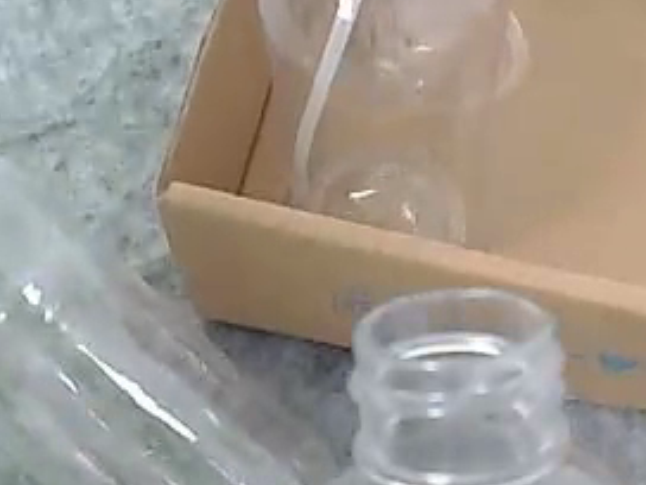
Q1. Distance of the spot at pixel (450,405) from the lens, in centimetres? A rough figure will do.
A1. Roughly 11 centimetres from the viewpoint.

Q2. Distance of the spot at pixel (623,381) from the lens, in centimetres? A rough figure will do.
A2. Roughly 21 centimetres from the viewpoint.

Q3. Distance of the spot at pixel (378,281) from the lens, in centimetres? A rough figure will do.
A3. Roughly 20 centimetres from the viewpoint.

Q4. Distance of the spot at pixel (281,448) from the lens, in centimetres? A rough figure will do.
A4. Roughly 23 centimetres from the viewpoint.

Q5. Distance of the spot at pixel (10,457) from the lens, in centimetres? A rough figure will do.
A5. Roughly 23 centimetres from the viewpoint.

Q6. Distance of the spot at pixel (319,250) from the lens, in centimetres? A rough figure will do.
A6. Roughly 20 centimetres from the viewpoint.

